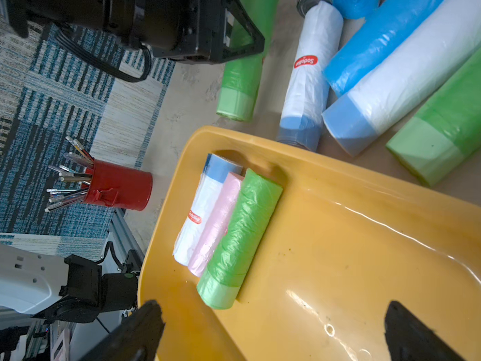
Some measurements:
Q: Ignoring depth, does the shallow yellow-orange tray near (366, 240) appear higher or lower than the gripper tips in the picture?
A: higher
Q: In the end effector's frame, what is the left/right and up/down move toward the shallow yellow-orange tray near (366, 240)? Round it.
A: right by 8cm / down by 4cm
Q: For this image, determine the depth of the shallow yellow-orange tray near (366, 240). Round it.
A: 20cm
